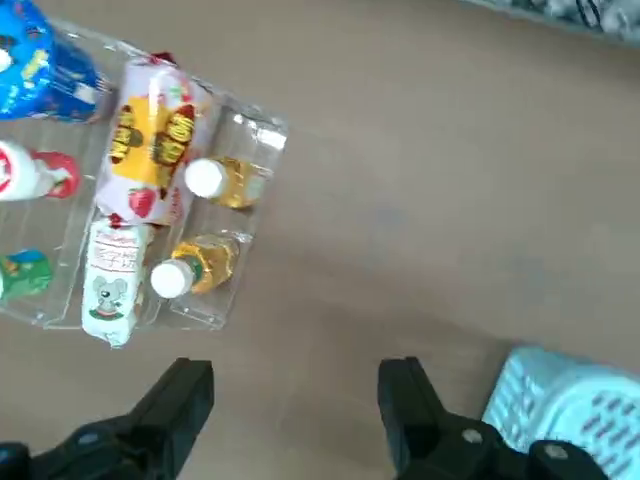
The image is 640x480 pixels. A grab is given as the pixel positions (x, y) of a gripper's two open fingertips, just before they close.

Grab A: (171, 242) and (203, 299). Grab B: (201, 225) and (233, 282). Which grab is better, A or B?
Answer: A

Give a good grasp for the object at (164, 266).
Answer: [[173, 248], [195, 297]]

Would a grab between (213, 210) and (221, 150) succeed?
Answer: Yes

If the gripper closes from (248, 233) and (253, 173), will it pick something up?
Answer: No

